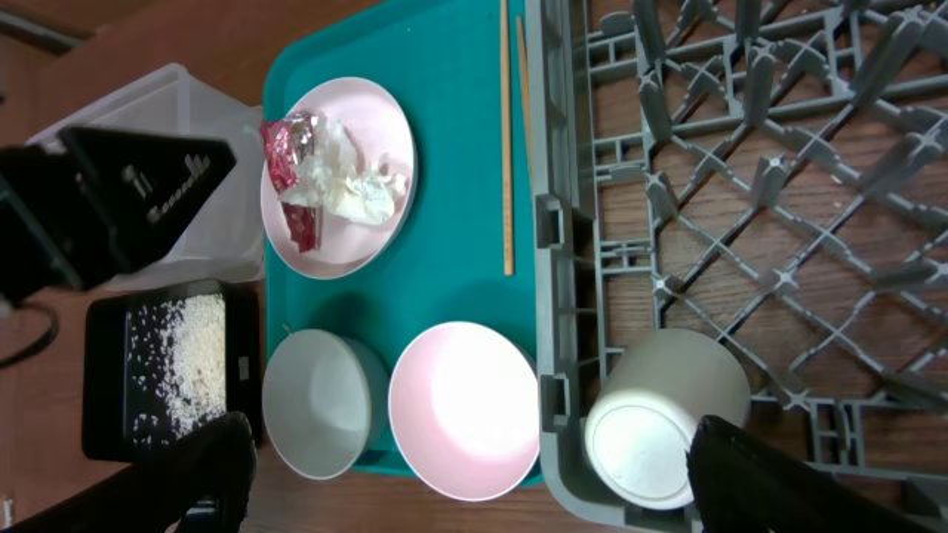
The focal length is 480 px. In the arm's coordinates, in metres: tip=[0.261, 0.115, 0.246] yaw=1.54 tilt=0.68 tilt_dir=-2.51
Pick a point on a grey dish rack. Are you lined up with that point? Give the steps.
Grey dish rack: pixel (770, 176)
Where the gripper would land if it went straight down: (623, 359)
Offset right in the image ~ 0.071 m
Offset up in the image ~ 0.088 m
Image right, in the arm's axes = (cos(yaw), sin(yaw)) = (cos(1.54), sin(1.54)) = (0.031, 1.000)
Image up, in the arm's axes = (-sin(yaw), cos(yaw)) = (-1.000, 0.031)
Move = offset right * image right + offset up * image up = 0.071 * (0.031, 1.000) + 0.088 * (-1.000, 0.031) = (-0.086, 0.074) m
New position = tip + move = (0.261, 0.115) + (-0.086, 0.074) = (0.175, 0.189) m
Length of the move = sqrt((-0.086)**2 + 0.074**2) = 0.113 m
Lined up (within 0.02 m)? 0.113 >= 0.02, so no
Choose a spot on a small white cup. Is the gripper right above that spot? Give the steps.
Small white cup: pixel (651, 422)
Where the gripper would land if it went straight down: (623, 359)
Offset right in the image ~ 0.018 m
Offset up in the image ~ -0.022 m
Image right, in the arm's axes = (cos(yaw), sin(yaw)) = (cos(1.54), sin(1.54)) = (0.031, 1.000)
Image up, in the arm's axes = (-sin(yaw), cos(yaw)) = (-1.000, 0.031)
Move = offset right * image right + offset up * image up = 0.018 * (0.031, 1.000) + (-0.022) * (-1.000, 0.031) = (0.023, 0.017) m
New position = tip + move = (0.261, 0.115) + (0.023, 0.017) = (0.284, 0.132) m
Length of the move = sqrt(0.023**2 + 0.017**2) = 0.029 m
Lined up (within 0.02 m)? 0.029 >= 0.02, so no
